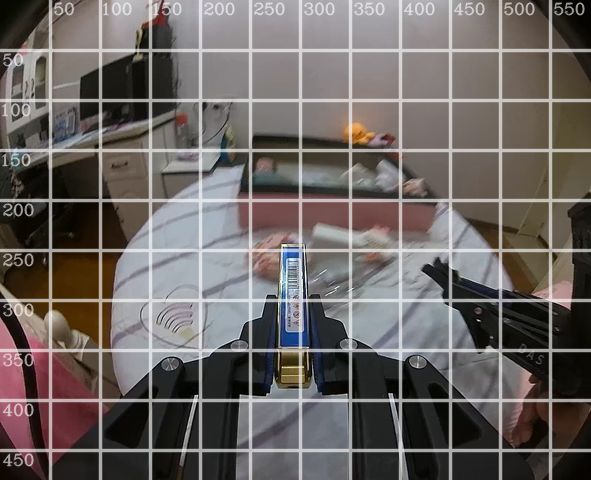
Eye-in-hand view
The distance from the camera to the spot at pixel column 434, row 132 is 127.5 cm.
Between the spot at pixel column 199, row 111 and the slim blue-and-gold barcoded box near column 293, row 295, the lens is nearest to the slim blue-and-gold barcoded box near column 293, row 295.
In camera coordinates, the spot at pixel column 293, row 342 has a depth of 9.0 cm.
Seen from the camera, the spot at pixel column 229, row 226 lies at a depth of 26.7 cm.
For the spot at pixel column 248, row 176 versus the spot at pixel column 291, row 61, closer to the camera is the spot at pixel column 248, row 176.
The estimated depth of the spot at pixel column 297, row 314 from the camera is 9.9 cm.
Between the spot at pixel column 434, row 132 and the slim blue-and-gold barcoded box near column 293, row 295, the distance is 178.1 cm.
